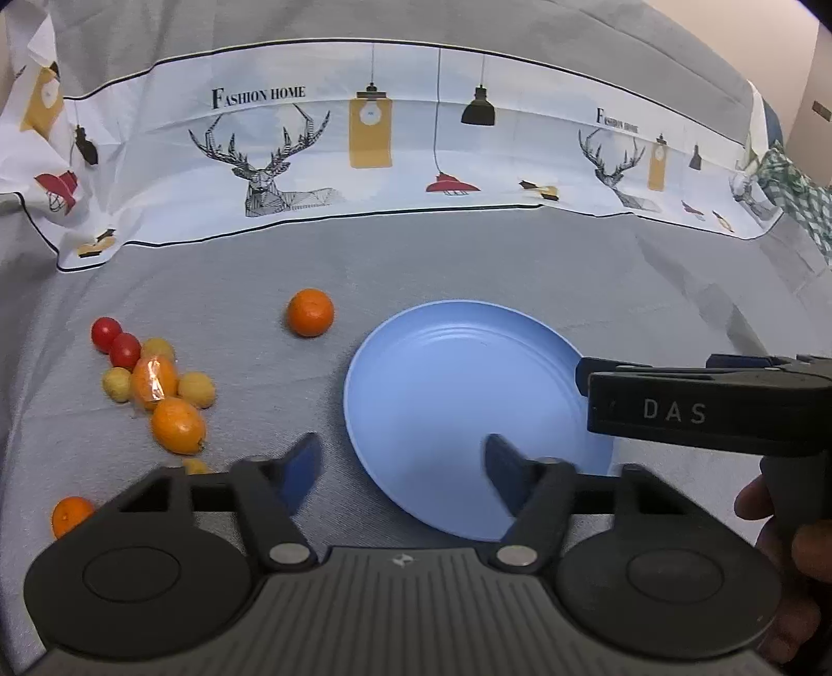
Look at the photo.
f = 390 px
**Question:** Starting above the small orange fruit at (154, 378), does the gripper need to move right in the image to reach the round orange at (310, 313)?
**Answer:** yes

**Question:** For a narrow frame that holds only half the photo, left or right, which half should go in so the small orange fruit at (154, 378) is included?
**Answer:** left

